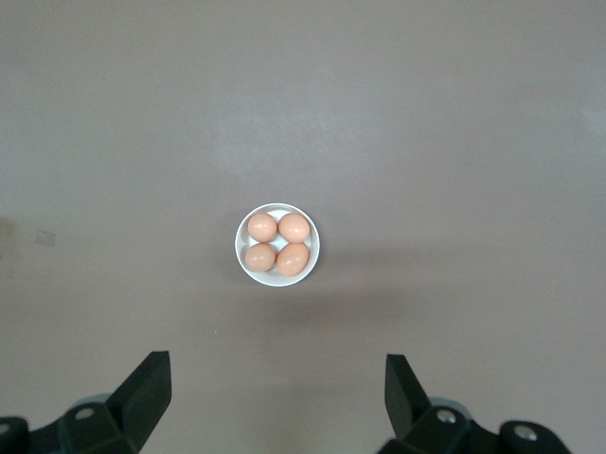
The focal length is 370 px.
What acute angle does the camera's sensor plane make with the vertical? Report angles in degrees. 83
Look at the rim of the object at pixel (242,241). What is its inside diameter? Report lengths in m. 0.11
